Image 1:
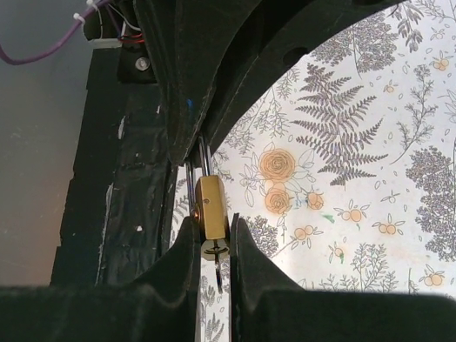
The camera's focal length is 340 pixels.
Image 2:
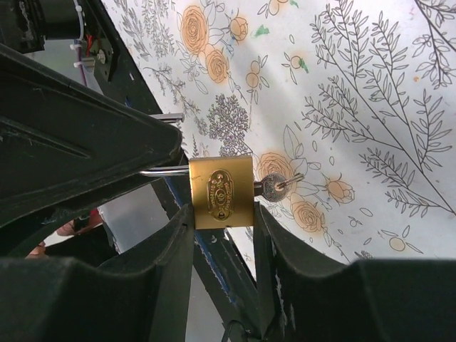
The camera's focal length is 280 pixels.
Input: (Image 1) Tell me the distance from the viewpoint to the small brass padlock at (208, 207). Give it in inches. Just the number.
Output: 5.1
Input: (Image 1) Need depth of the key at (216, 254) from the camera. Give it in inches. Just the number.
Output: 5.2
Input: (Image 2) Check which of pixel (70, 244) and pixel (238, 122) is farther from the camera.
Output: pixel (70, 244)
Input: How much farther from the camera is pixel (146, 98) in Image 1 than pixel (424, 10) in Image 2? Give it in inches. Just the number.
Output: 12.2
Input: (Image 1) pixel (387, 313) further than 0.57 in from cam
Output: Yes
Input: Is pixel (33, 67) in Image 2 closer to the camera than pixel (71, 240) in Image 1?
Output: Yes
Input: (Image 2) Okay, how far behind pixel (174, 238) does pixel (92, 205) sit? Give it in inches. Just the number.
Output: 1.5
